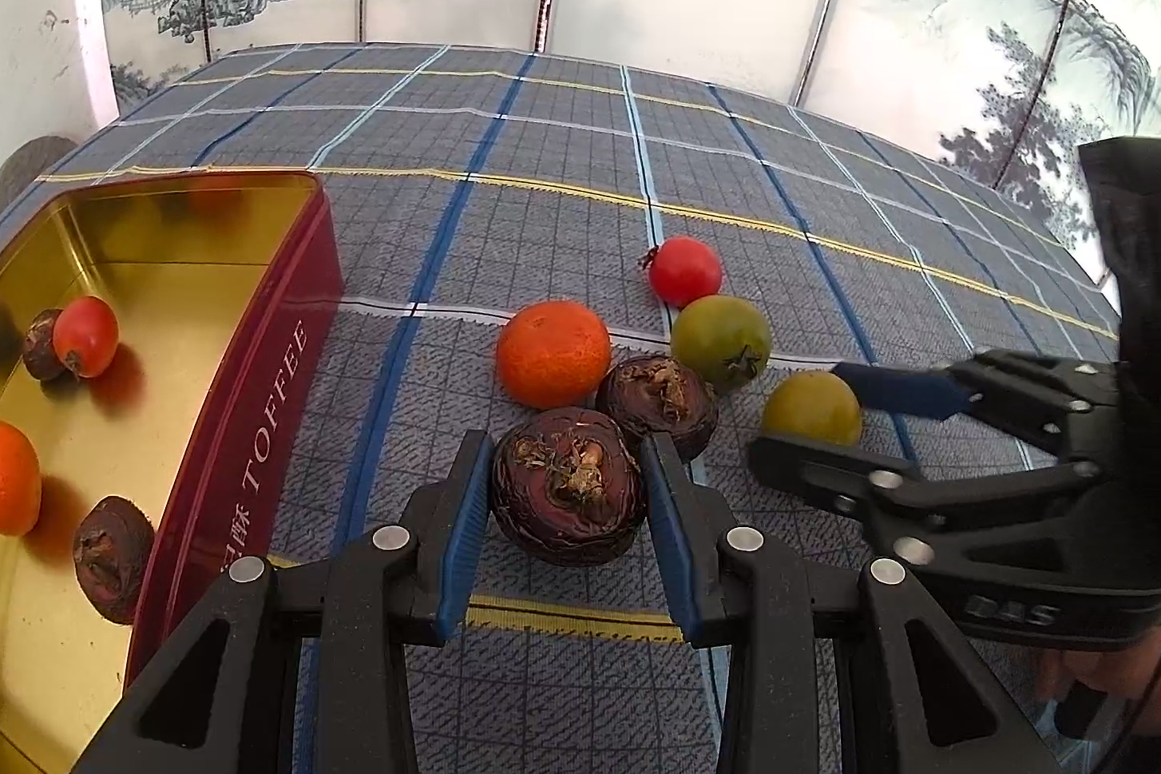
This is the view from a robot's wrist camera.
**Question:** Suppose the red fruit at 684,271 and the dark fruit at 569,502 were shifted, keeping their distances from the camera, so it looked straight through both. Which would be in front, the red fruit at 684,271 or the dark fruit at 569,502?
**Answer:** the dark fruit

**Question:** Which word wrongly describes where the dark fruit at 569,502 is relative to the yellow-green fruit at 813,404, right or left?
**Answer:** right

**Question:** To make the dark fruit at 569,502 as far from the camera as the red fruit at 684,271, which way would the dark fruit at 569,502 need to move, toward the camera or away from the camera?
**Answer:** away from the camera

